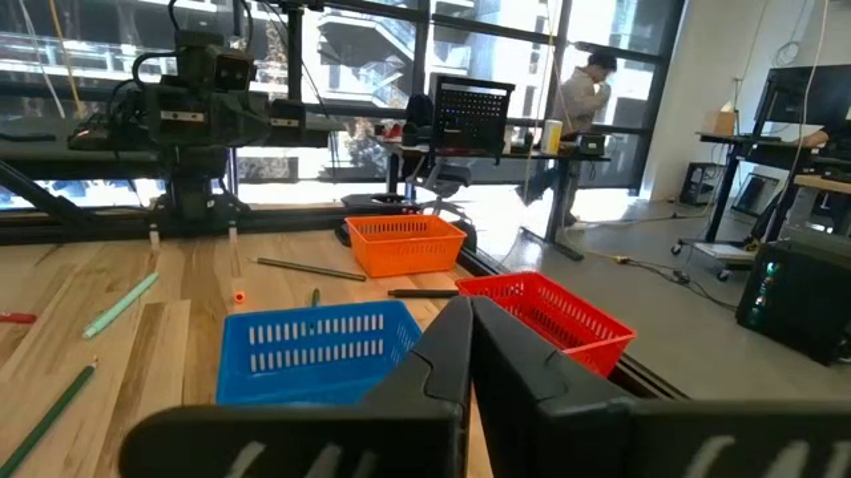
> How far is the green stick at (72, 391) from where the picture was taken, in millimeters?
324 mm.
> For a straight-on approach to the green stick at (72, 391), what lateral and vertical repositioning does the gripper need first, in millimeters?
Left 285 mm; down 165 mm.
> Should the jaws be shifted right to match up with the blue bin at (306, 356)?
No.
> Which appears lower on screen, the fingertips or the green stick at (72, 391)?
The green stick at (72, 391).
